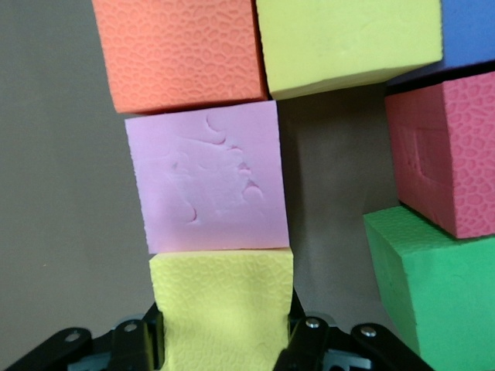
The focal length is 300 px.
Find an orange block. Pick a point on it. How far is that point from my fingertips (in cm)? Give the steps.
Where the fingertips would meet: pixel (229, 295), depth ≈ 16.4 cm
Orange block: pixel (178, 54), depth ≈ 11.3 cm
Forward = object depth - fingertip depth = 11.3 - 16.4 = -5.1 cm
Right of the fingertips ≈ -1.6 cm
Down from the fingertips ≈ -11.0 cm
Straight-line distance = √(forward² + right² + down²) = √((-5.1)² + (-1.6)² + (-11.0)²) = 12.2 cm
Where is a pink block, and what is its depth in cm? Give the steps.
Location: (209, 165)
Edge pixels: (138, 187), (281, 173)
Size in the image = √((281 - 138)² + (187 - 173)²) = 144 px
True size ≈ 6.1 cm
Depth = focal length · true size / size in the image = 300 · 6.1 / 144 = 12.7 cm
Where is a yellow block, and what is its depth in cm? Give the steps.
Location: (224, 301)
Edge pixels: (163, 313), (289, 309)
Size in the image = √((289 - 163)² + (313 - 309)²) = 126 px
True size ≈ 5.3 cm
Depth = focal length · true size / size in the image = 300 · 5.3 / 126 = 12.6 cm
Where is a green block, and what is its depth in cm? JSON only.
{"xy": [435, 277], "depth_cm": 12.1}
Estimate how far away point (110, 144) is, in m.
0.187
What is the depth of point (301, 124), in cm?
17.3
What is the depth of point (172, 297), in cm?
12.5
